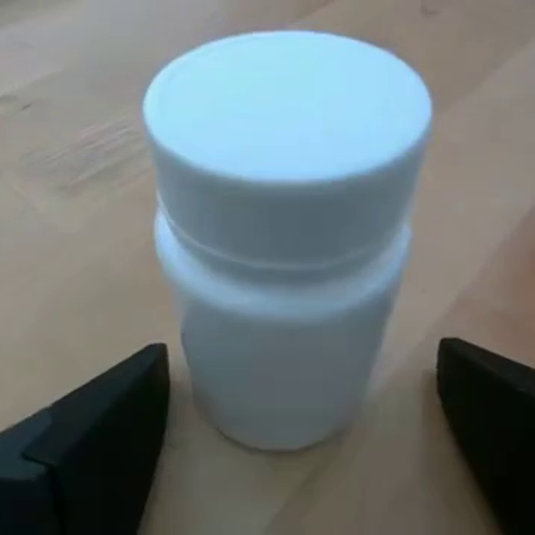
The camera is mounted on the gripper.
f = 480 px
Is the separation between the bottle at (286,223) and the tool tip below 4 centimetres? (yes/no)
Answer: No.
